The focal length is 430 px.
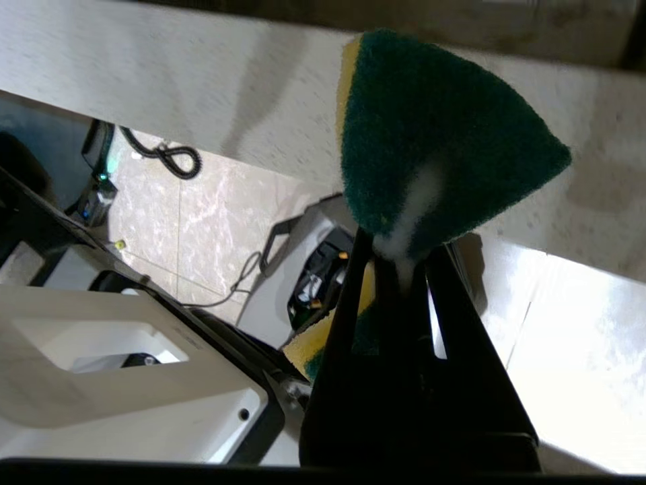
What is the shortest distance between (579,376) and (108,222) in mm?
1753

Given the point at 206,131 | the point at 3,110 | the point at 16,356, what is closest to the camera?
the point at 16,356

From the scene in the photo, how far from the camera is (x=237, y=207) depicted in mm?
1481

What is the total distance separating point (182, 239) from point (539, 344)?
4.072 feet

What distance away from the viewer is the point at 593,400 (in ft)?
3.36

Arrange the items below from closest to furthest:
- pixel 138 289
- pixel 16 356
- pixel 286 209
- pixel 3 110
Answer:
1. pixel 16 356
2. pixel 138 289
3. pixel 286 209
4. pixel 3 110

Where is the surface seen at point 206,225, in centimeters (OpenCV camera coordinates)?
(-41.0, -6.3, 156.0)

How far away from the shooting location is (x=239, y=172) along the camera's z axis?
1.45 metres

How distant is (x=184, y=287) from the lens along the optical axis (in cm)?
167.3

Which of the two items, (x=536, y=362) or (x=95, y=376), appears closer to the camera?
(x=95, y=376)

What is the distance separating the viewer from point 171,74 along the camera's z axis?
347 millimetres

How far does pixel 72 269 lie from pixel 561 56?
0.50 metres

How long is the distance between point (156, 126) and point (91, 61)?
0.09m

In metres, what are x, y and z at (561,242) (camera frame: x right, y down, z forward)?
(0.136, 0.000, 0.235)

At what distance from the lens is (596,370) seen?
1.01m

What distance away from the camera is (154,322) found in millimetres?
434

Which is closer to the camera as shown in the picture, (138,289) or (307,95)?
(307,95)

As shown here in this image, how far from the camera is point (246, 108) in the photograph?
0.32 meters

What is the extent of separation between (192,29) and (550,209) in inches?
11.02

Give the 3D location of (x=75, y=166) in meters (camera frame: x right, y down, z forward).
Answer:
(-0.991, -0.305, 1.796)

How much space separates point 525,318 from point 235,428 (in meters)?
0.91

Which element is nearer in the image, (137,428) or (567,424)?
(137,428)

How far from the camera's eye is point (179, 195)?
5.253ft
